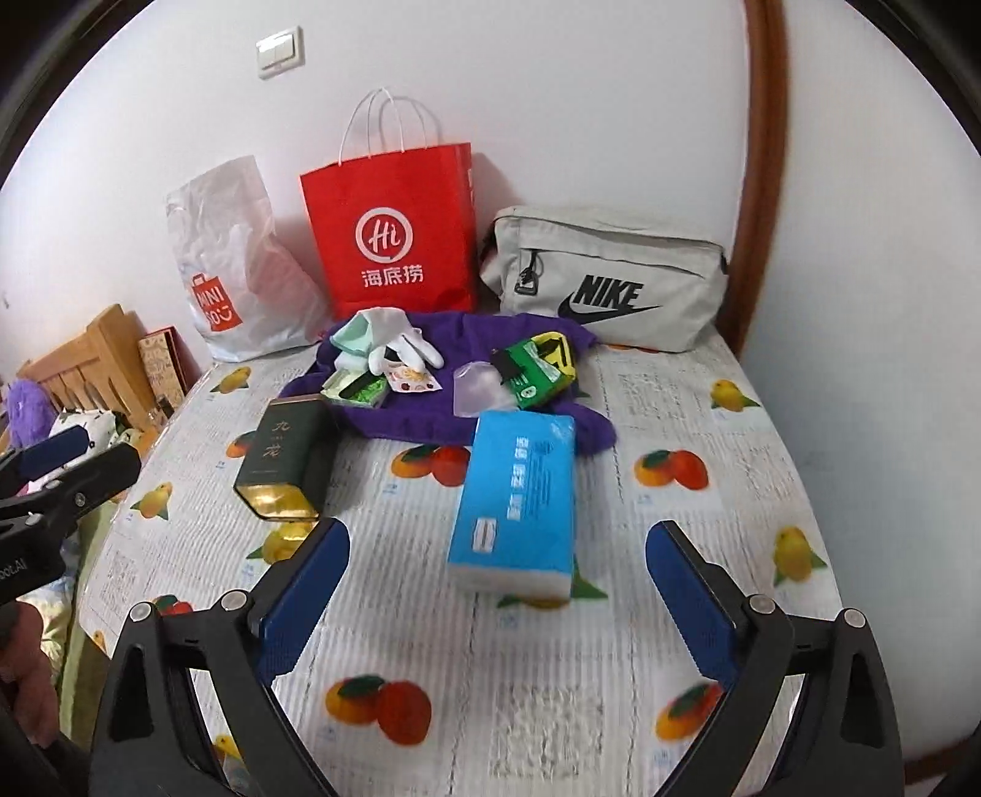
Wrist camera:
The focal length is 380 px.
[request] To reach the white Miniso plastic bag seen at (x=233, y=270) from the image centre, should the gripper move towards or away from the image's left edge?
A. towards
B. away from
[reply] A.
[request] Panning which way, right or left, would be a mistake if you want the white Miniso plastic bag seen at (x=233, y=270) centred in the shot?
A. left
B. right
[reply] B.
